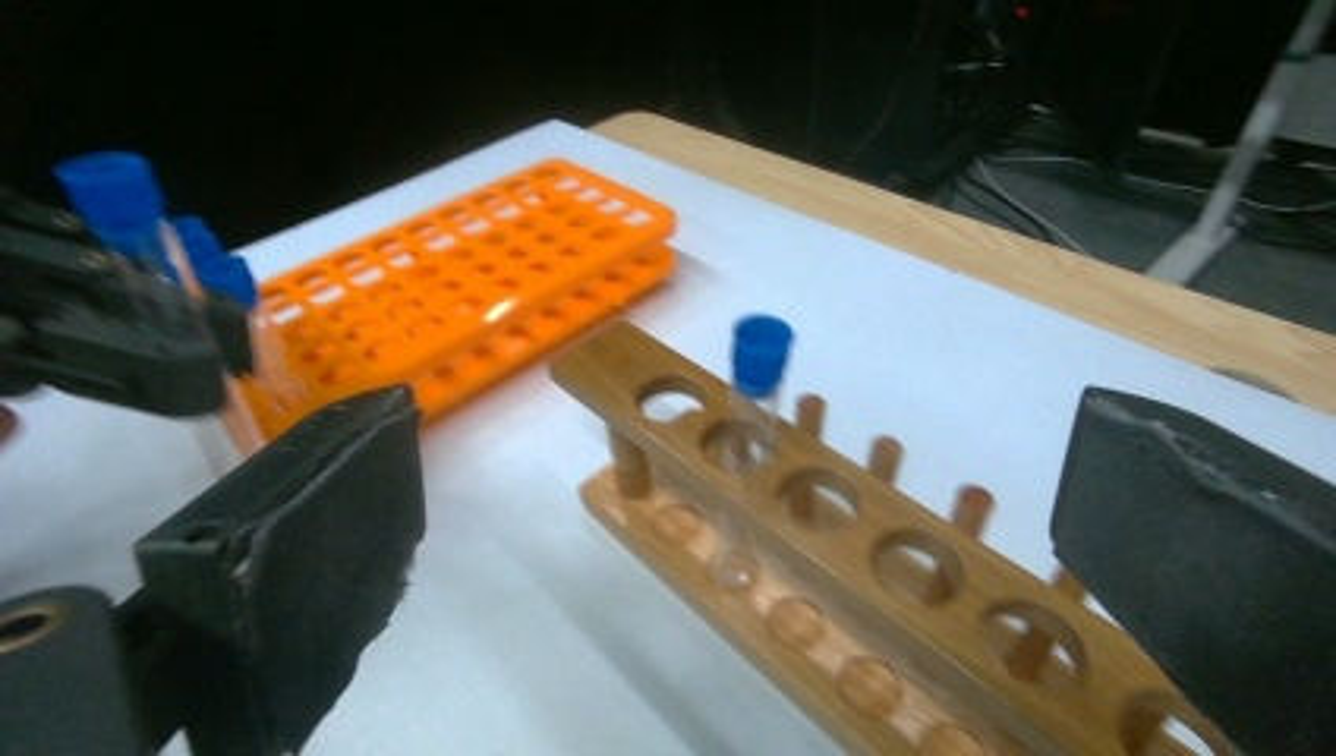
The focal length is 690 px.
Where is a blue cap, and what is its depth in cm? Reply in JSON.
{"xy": [764, 335], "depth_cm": 18.0}
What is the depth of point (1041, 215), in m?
1.639
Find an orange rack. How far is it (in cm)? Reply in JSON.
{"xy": [430, 307], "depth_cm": 33.9}
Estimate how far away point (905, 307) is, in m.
0.386
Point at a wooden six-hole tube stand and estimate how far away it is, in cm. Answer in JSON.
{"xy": [940, 653], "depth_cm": 15.4}
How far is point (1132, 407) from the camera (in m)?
0.078
